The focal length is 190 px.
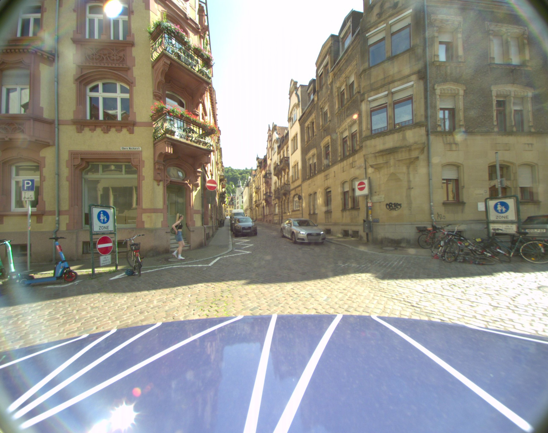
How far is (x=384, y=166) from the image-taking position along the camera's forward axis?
939 cm

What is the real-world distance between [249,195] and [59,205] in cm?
6483

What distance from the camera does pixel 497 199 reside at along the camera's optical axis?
10168mm

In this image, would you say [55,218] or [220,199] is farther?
[220,199]

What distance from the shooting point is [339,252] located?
30.3ft

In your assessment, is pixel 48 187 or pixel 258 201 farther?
pixel 258 201

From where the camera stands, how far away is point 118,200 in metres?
11.0

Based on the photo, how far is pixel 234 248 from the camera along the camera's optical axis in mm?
10855

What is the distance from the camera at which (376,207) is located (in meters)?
10.1

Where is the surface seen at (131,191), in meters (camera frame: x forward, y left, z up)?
(12.33, 9.22, 1.73)

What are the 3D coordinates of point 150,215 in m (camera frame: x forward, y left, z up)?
(8.06, 5.23, 0.14)

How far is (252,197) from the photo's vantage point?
199 ft

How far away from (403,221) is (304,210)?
11200mm

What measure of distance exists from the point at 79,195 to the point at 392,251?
1401 centimetres

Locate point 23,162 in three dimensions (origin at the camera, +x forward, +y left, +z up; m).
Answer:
(7.81, 10.22, 2.28)

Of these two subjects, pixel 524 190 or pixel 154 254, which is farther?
pixel 524 190

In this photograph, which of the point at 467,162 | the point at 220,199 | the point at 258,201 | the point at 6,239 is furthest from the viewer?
the point at 258,201

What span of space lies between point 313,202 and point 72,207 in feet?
50.7

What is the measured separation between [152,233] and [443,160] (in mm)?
13606

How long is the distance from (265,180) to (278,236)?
22343mm

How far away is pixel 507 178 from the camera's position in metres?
9.73

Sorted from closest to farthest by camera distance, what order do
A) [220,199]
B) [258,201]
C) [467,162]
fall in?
[467,162] → [220,199] → [258,201]

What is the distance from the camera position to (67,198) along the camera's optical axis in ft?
25.6
